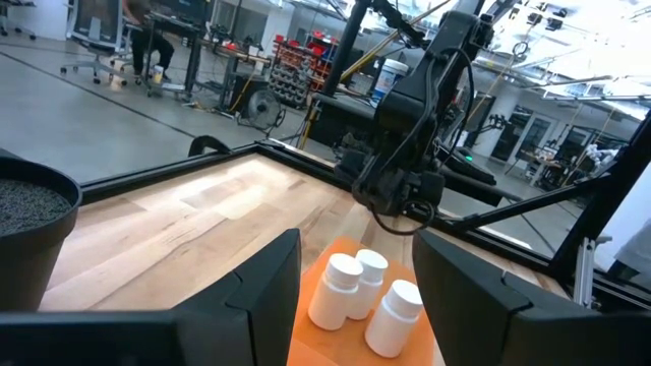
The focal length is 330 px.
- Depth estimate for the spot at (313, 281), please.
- Around 409 millimetres.
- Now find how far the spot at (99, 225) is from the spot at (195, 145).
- My estimate is 316 millimetres.
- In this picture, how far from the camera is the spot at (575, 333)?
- Around 45 millimetres.
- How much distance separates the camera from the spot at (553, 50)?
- That's 4231 millimetres.
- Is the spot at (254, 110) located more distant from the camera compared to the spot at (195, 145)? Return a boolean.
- true
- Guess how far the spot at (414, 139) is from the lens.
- Somewhere near 428 millimetres.
